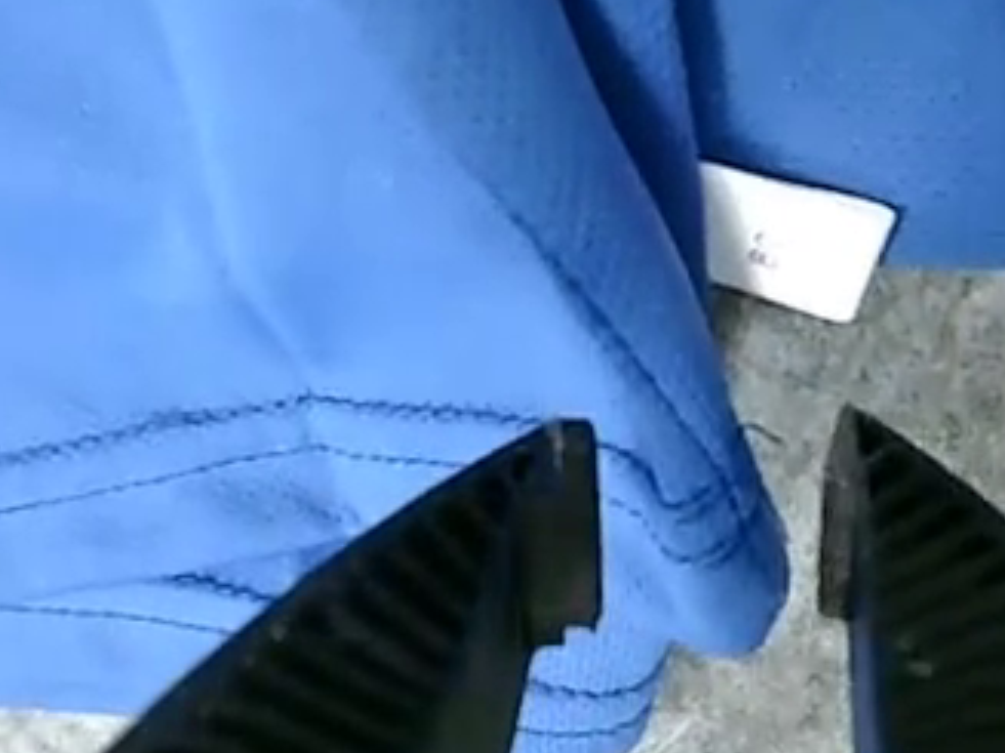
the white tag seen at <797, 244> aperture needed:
17 millimetres
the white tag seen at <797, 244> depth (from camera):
138 millimetres
